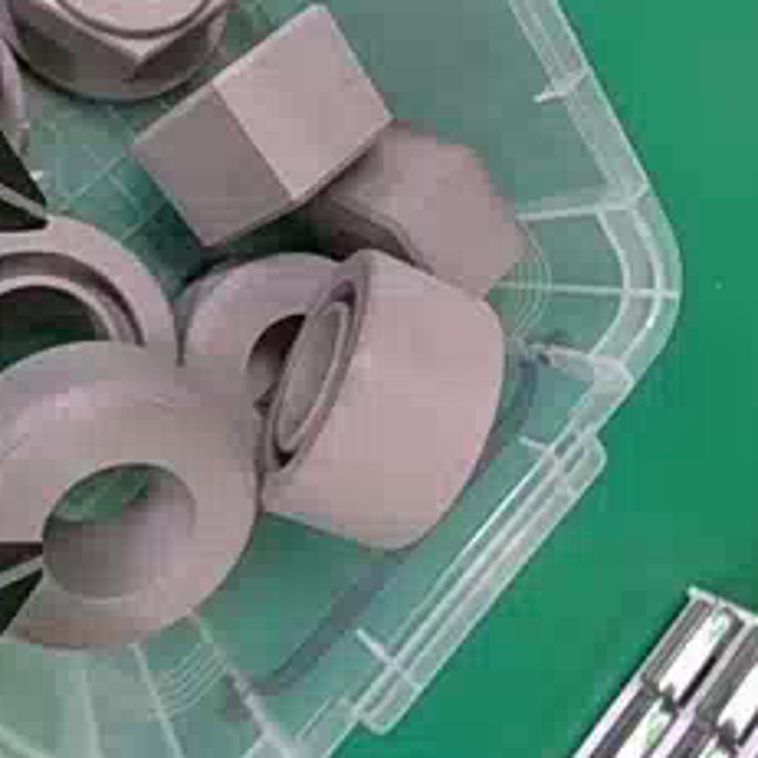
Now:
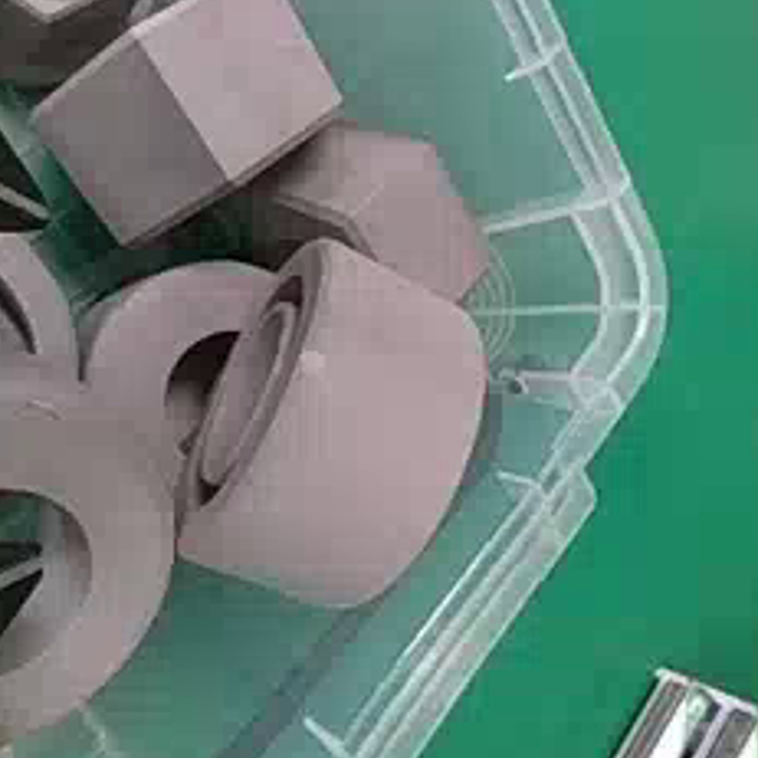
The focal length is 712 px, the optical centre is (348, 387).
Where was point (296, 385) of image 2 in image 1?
[351, 375]
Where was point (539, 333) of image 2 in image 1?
[569, 310]
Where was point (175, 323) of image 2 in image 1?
[254, 307]
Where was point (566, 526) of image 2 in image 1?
[577, 483]
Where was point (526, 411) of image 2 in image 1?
[554, 380]
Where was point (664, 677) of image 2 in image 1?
[695, 596]
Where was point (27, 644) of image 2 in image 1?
[153, 567]
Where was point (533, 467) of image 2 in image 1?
[551, 433]
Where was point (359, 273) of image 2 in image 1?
[400, 279]
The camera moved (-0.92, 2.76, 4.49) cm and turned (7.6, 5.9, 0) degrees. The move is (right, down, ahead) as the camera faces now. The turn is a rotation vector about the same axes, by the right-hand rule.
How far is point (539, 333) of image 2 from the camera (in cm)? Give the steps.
In image 1: (569, 310)
Lens distortion: small
Without the rotation = (569, 310) rotated by (-7.6, -5.9, 0) degrees = (490, 406)
Shift in y = 406 - 333 = 73 px
Pixels from centre = 406 - 387 = 19 px
Depth = (focal length * move down - pixels from centre * move ahead) / shift = (712 * 2.76 - 19 * 4.49) / 73 = (1965.12 - 85.31) / 73 = 1879.81 / 73 = 25.8 cm
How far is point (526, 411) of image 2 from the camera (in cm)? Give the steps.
In image 1: (554, 380)
Lens distortion: small
Without the rotation = (554, 380) rotated by (-7.6, -5.9, 0) degrees = (478, 474)
Shift in y = 474 - 411 = 63 px
Pixels from centre = 474 - 387 = 87 px
Depth = (focal length * move down - pixels from centre * move ahead) / shift = (712 * 2.76 - 87 * 4.49) / 63 = (1965.12 - 390.63) / 63 = 1574.49 / 63 = 25.0 cm
